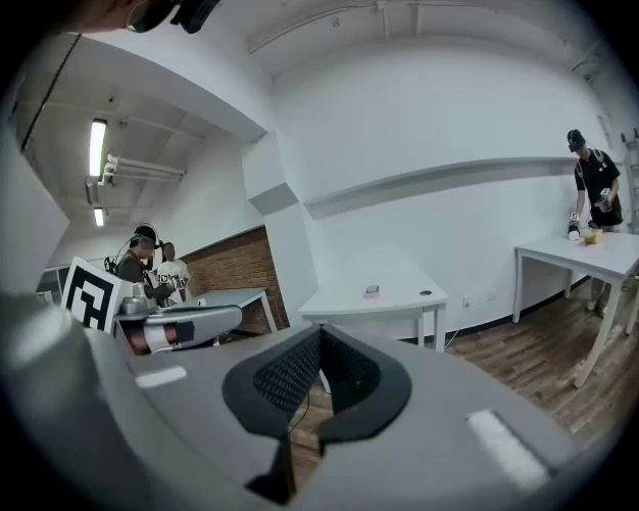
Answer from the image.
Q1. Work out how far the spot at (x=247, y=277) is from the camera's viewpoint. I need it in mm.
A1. About 1762 millimetres

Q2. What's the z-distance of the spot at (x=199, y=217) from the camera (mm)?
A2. About 1764 millimetres

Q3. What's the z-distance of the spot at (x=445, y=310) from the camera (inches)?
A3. About 22.7 inches

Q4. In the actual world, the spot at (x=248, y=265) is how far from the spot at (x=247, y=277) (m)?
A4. About 0.159 metres

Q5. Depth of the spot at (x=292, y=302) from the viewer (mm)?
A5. About 1327 millimetres

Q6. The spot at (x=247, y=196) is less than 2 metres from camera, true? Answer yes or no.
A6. Yes

